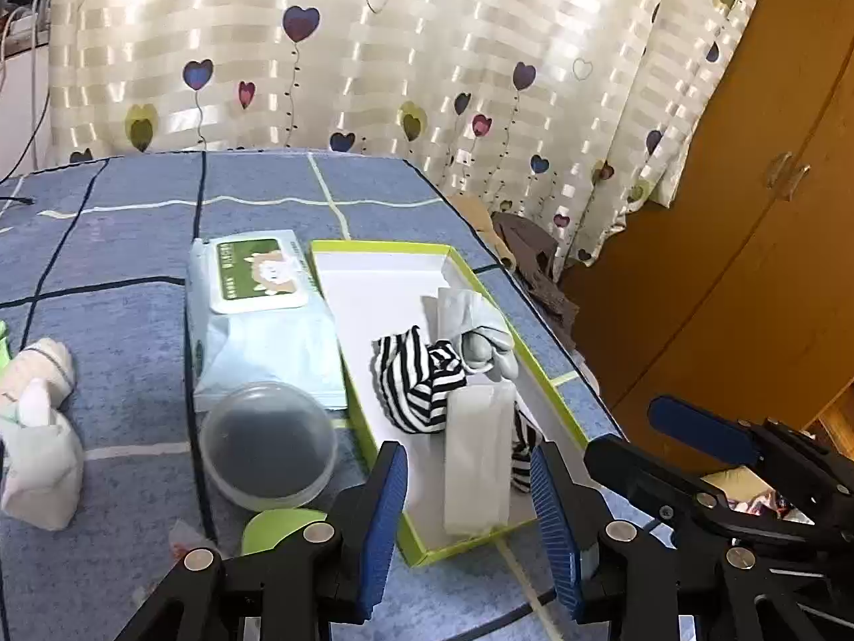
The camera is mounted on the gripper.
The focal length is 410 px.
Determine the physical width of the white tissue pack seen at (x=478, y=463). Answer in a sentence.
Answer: To grasp the white tissue pack seen at (x=478, y=463), the gripper must open about 4.3 cm.
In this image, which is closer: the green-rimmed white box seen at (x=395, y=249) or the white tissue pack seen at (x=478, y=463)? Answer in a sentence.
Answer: Of the green-rimmed white box seen at (x=395, y=249) and the white tissue pack seen at (x=478, y=463), the shallower in depth is the white tissue pack.
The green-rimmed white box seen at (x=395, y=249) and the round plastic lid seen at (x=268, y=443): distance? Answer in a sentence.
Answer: A string stretched from the green-rimmed white box seen at (x=395, y=249) to the round plastic lid seen at (x=268, y=443) would measure 25.9 cm.
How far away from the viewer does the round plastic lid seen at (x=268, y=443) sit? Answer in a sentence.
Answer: From the lens, the round plastic lid seen at (x=268, y=443) is about 18.1 cm away.
